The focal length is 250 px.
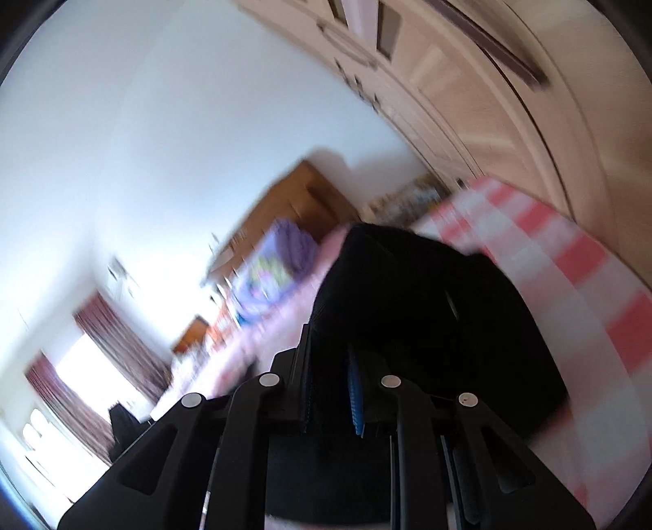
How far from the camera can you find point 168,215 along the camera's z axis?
7.305ft

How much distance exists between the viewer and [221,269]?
2.317 m

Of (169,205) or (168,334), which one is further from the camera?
(168,334)

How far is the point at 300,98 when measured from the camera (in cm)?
149.3

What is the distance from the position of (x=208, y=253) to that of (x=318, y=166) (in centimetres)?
144.2

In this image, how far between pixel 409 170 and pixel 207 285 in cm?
224.5

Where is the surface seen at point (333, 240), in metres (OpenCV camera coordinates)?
(0.037, -0.200, 1.639)

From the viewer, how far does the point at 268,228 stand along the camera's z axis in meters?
1.950

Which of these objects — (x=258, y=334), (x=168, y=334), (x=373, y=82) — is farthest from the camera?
(x=168, y=334)

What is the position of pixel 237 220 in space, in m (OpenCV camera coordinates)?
(-0.809, -0.454, 2.112)

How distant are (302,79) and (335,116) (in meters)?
0.388

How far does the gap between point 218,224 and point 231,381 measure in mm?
1749

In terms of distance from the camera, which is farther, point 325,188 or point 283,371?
point 325,188

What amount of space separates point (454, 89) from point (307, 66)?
164.8cm

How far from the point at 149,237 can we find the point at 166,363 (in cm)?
248.8

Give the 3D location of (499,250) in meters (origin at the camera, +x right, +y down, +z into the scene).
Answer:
(0.232, -0.028, 0.283)

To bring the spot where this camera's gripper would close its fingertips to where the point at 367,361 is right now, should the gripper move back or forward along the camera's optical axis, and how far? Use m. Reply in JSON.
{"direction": "back", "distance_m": 0.037}

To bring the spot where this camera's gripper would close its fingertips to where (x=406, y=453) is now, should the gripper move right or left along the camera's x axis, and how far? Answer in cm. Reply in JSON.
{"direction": "right", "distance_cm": 1.8}

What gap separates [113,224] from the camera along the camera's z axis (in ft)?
8.063

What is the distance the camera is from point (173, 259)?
2.524 metres

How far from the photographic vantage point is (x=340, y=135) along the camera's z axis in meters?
1.596

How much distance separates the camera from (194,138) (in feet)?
5.798

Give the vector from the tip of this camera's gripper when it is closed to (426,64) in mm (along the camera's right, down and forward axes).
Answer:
(146, -348, 132)

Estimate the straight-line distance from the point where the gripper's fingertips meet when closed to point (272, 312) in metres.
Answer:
1.468

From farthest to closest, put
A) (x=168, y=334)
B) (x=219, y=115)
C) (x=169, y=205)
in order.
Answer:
(x=168, y=334) > (x=169, y=205) > (x=219, y=115)

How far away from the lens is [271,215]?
190.6 centimetres

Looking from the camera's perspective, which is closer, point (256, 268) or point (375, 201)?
point (256, 268)
